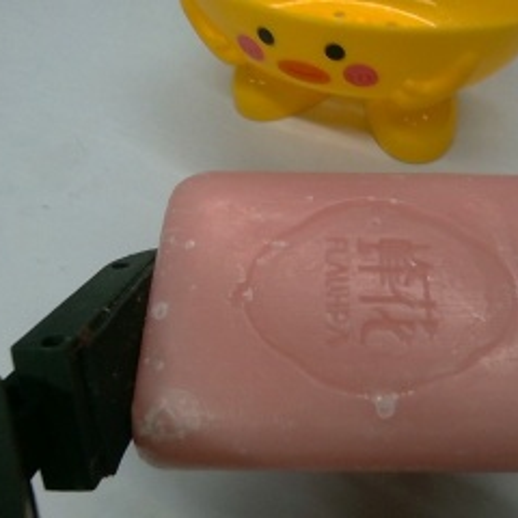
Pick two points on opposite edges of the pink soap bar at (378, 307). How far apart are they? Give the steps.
Physical size ≈ 4.8 cm
Edges: (378, 175), (378, 469)
Apparent size = 469 - 175 = 294 px
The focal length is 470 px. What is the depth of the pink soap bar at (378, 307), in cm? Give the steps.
Depth = focal length * physical size / apparent size = 470 * 4.8 / 294 = 7.7 cm
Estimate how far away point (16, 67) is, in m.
0.21
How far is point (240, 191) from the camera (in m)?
0.08
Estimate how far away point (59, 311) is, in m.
0.07
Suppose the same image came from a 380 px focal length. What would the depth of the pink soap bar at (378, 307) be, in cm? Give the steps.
Depth = focal length * physical size / apparent size = 380 * 4.8 / 294 = 6.2 cm
